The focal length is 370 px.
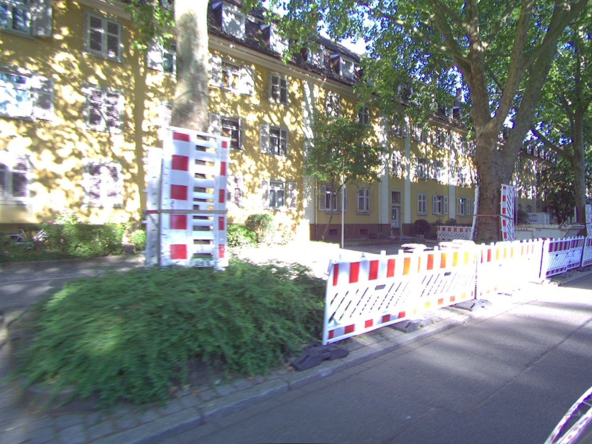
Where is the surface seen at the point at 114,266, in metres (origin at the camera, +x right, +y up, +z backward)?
(-2.47, -0.59, -5.01)

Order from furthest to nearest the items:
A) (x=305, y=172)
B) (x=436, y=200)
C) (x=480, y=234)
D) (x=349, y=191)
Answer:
(x=436, y=200) > (x=349, y=191) > (x=305, y=172) > (x=480, y=234)

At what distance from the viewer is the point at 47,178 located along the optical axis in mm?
13762

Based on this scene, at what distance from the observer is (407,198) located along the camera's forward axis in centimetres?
2902

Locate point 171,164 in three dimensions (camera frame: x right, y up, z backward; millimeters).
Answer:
(-1697, 765, -5017)

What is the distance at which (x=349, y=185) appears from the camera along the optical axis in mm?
24771

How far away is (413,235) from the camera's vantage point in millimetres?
24454

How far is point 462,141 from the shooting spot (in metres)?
35.7

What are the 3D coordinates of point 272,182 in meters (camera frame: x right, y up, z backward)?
(-1.35, 2.19, -21.13)

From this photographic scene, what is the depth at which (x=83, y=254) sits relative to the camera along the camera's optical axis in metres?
11.5

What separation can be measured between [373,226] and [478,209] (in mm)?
13486

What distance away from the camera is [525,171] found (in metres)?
47.9

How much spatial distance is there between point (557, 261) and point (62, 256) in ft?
47.3

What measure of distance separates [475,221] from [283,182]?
37.3 feet

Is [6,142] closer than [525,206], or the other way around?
[6,142]

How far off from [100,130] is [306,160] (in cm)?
986

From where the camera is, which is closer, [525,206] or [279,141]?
[279,141]

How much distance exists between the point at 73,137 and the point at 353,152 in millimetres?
12710

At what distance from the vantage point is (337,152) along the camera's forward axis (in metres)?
19.8

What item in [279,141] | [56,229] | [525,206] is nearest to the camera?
[56,229]

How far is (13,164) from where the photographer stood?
13.1m

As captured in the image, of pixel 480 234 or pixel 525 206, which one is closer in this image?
pixel 480 234

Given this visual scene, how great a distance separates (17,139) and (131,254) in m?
11.9
